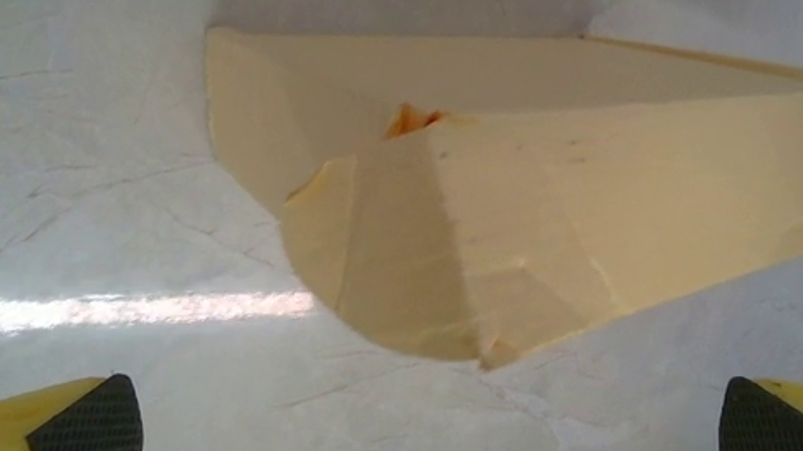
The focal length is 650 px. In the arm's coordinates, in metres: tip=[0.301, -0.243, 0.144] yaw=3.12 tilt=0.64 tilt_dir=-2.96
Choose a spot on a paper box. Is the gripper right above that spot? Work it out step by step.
Paper box: pixel (567, 196)
Going straight down, the gripper lands at: (362, 350)
Error right in the picture ≈ 0.041 m
Error up in the picture ≈ 0.019 m
Picture right, in the arm's axes = (cos(yaw), sin(yaw)) = (cos(3.12), sin(3.12)) = (-1.000, 0.022)
Picture up, in the arm's axes = (-sin(yaw), cos(yaw)) = (-0.022, -1.000)
Move = error right × picture right + error up × picture up = 0.041 × (-1.000, 0.022) + 0.019 × (-0.022, -1.000) = (-0.041, -0.018) m
Target = tip + move = (0.301, -0.243) + (-0.041, -0.018) = (0.260, -0.261) m
Length of the move = √((-0.041)² + (-0.018)²) = 0.045 m
Lined up (within 0.02 m)? 0.045 ≥ 0.02, so no
